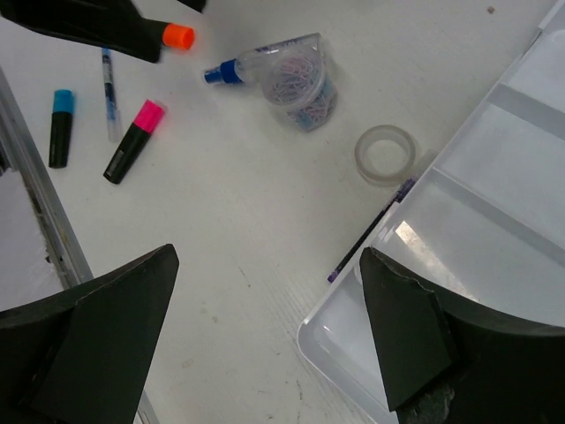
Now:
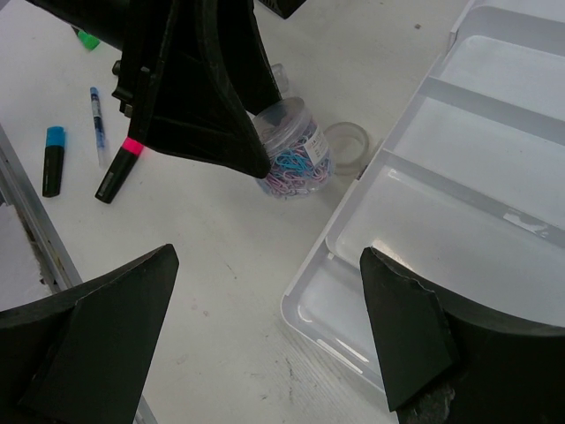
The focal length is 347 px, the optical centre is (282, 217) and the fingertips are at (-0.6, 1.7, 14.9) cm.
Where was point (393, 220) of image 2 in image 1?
[435, 250]
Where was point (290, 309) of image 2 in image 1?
[306, 331]
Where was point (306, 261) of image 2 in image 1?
[332, 287]
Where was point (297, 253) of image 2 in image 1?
[320, 269]
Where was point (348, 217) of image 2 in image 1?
[382, 240]
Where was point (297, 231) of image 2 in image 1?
[322, 244]
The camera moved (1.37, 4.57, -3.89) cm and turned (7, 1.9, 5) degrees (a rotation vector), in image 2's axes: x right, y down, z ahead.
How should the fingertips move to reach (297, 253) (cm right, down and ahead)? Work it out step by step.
In image 1: (320, 269)
Lens distortion: small
Without the rotation = (320, 269) rotated by (-7, -1.9, -5) degrees = (316, 310)
Parallax in y = 310 - 253 = 57 px
Pixels from centre = 310 - 217 = 93 px
Depth = (focal length * move down - pixels from centre * move ahead) / parallax = (347 * 4.57 - 93 * (-3.89)) / 57 = (1585.79 - (-361.77)) / 57 = 1947.56 / 57 = 34.2 cm
Right of the camera = (x - centre x) * depth / focal length = (297 - 282) * 34.2 / 347 = 1.5 cm
Down from the camera = (y - centre y) * depth / focal length = (253 - 217) * 34.2 / 347 = 3.5 cm
Offset = (right, down, depth) - fingertips = (1.5, 3.5, 34.2) - (-0.6, 1.7, 14.9) = (2.1, 1.8, 19.3) cm
Between the fingers? no
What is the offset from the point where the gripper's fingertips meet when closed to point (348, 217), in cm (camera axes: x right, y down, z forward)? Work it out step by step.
In image 1: (382, 240)
Lens distortion: small
Without the rotation = (382, 240) rotated by (-7, -1.9, -5) degrees = (374, 274)
Parallax in y = 274 - 217 = 57 px
Pixels from centre = 274 - 217 = 57 px
Depth = (focal length * move down - pixels from centre * move ahead) / parallax = (347 * 4.57 - 57 * (-3.89)) / 57 = (1585.79 - (-221.73)) / 57 = 1807.52 / 57 = 31.7 cm
Right of the camera = (x - centre x) * depth / focal length = (348 - 282) * 31.7 / 347 = 6.0 cm
Down from the camera = (y - centre y) * depth / focal length = (217 - 217) * 31.7 / 347 = 0.0 cm
Offset = (right, down, depth) - fingertips = (6.0, 0.0, 31.7) - (-0.6, 1.7, 14.9) = (6.6, -1.7, 16.8) cm
Between the fingers? no
